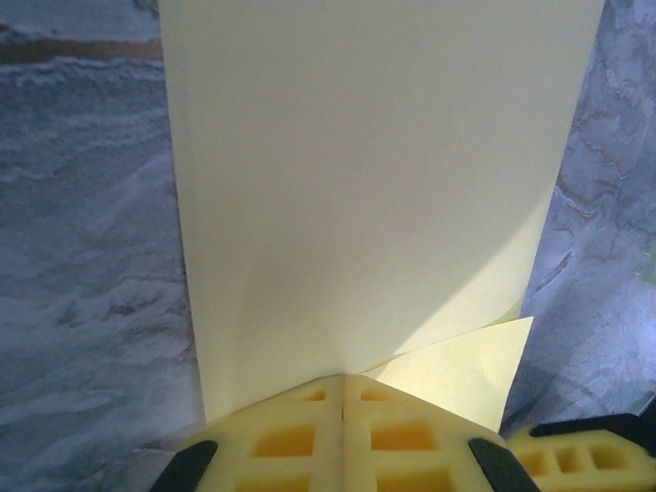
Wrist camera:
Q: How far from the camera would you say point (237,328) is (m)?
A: 0.071 m.
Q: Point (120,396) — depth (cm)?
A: 6.2 cm.
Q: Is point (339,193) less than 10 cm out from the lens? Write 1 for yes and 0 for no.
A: 1
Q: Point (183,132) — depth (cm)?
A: 5.6 cm.
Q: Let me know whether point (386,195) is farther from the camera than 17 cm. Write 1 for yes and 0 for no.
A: 0
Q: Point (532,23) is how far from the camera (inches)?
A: 3.7 in.
